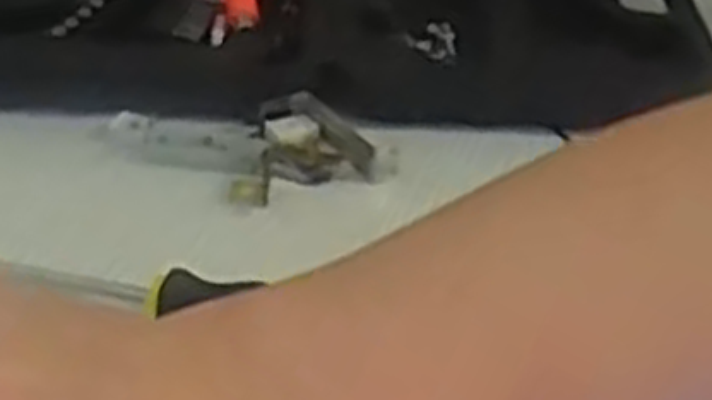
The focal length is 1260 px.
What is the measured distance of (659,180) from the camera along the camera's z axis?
0.304 metres

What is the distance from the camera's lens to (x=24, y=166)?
50.7cm

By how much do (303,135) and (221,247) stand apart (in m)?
0.067

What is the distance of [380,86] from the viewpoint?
53.9 cm

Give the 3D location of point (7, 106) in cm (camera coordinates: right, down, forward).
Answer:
(-15.0, -4.0, 53.6)

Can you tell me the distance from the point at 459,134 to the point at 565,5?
0.313 ft

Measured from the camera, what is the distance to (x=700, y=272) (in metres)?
0.291

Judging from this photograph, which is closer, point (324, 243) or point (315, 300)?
point (315, 300)

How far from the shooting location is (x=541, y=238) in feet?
0.960

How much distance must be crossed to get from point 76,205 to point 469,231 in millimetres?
239

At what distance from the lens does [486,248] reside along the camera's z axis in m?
0.289

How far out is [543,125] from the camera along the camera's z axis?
1.800 feet

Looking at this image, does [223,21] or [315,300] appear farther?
[223,21]

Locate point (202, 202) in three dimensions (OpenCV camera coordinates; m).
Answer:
(-0.060, 0.001, 0.491)

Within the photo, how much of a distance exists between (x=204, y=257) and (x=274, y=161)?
55 mm

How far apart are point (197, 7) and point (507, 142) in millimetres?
162

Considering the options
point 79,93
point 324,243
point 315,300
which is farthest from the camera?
point 79,93

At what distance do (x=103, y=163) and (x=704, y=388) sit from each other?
0.288 metres

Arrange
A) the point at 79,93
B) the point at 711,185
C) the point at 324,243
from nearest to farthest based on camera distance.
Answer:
the point at 711,185 < the point at 324,243 < the point at 79,93

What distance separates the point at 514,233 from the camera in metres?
0.293

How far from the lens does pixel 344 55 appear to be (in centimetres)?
53.5

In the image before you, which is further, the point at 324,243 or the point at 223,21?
the point at 223,21

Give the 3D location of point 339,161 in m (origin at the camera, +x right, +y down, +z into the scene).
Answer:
(-0.007, -0.016, 0.508)
